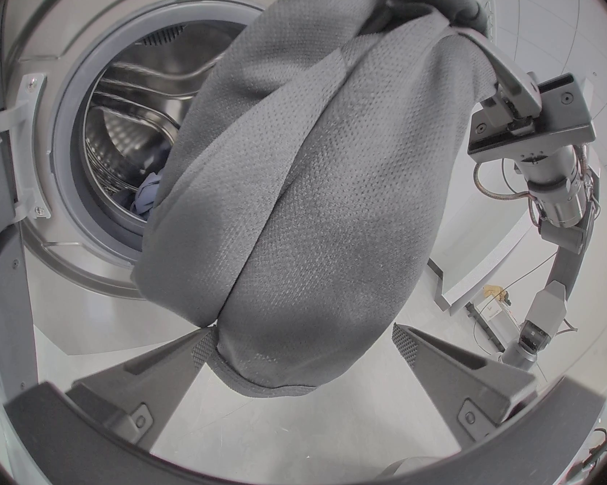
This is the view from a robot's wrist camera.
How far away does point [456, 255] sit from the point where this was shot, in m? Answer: 1.95
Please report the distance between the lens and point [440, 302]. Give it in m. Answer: 1.48
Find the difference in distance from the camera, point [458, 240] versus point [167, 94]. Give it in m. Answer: 1.65
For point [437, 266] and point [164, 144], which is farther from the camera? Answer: point [437, 266]
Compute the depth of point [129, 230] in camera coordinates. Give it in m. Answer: 0.20
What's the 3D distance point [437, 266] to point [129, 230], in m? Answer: 2.81
